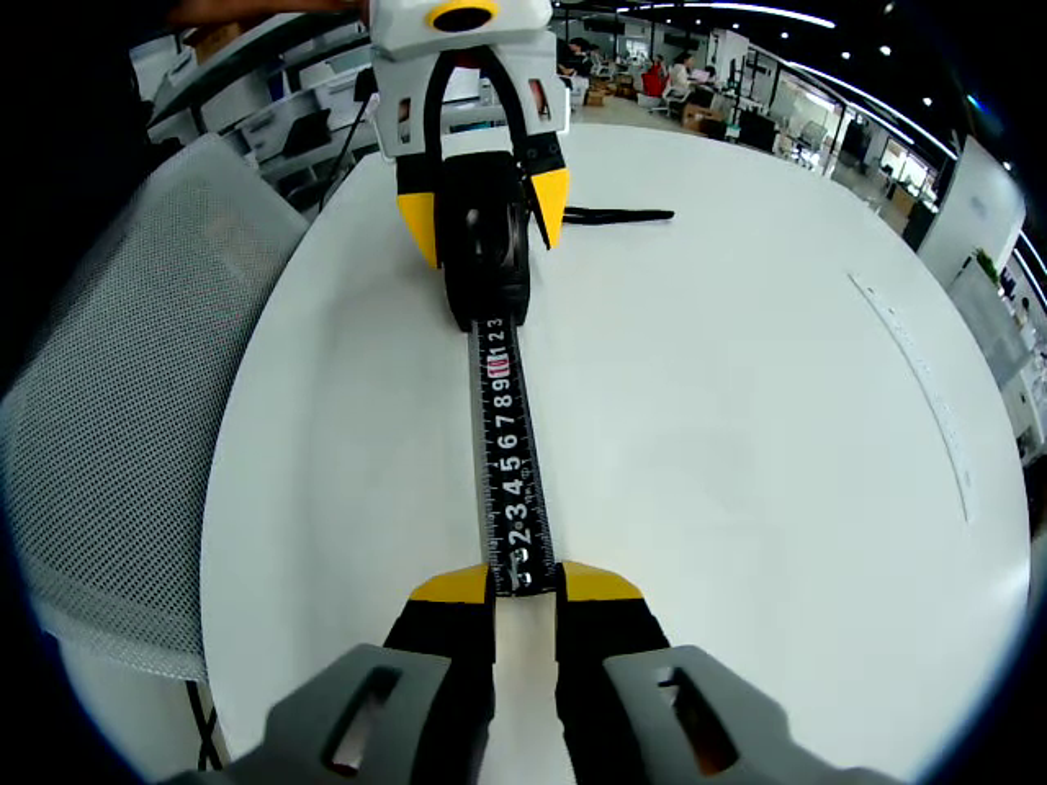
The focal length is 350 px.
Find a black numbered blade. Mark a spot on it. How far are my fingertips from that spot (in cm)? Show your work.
Where the fingertips would meet: at (540, 562), depth ~ 12.5 cm
Black numbered blade: at (521, 560), depth ~ 11.6 cm
Ahead = object depth - fingertip depth = 11.6 - 12.5 = -0.9 cm
Right of the fingertips ~ -0.7 cm
Down from the fingertips ~ -0.6 cm
Total distance = sqrt(ahead**2 + right**2 + down**2) = sqrt((-0.9)**2 + (-0.7)**2 + (-0.6)**2) = 1.3 cm
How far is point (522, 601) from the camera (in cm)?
11.8
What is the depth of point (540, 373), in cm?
17.2
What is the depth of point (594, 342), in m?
0.182
